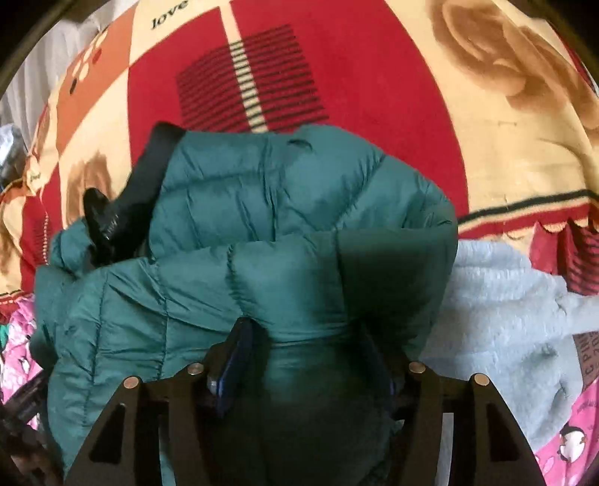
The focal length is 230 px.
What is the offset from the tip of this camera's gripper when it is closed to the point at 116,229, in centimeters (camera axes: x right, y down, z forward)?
(-13.9, -6.3, 0.1)

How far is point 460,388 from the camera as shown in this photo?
0.06 metres

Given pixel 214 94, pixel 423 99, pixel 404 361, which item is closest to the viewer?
pixel 404 361

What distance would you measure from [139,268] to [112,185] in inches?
5.43

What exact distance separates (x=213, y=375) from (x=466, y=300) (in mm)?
137

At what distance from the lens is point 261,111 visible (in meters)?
0.13

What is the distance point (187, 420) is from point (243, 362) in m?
0.04

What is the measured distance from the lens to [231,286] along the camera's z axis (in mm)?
103

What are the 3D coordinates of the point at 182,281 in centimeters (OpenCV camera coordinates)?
(-6.3, 0.9, 11.1)

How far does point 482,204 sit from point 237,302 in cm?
16.2

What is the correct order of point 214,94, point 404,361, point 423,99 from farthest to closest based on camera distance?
point 214,94 → point 423,99 → point 404,361

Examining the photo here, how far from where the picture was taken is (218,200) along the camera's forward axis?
0.11 metres

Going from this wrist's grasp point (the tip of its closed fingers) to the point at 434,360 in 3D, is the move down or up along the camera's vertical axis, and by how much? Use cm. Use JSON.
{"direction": "down", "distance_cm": 2.2}

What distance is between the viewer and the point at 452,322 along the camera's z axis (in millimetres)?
113

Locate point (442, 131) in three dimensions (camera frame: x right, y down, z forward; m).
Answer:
(0.087, -0.083, 0.106)

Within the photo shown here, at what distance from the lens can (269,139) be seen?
11.3cm

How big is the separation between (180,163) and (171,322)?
0.10 meters

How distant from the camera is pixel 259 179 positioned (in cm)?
10.9

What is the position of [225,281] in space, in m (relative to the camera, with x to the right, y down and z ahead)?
(-0.035, 0.007, 0.103)

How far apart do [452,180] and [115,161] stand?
0.30 m

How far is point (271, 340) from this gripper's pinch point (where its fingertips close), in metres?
0.03

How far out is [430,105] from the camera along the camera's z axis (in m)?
0.10

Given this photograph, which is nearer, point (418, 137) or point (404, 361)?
point (404, 361)

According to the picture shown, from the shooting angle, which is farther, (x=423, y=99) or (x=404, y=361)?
(x=423, y=99)

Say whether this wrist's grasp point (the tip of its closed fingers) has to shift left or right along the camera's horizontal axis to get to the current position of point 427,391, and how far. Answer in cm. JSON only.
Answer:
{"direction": "right", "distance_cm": 4.0}

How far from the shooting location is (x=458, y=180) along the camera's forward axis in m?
0.11
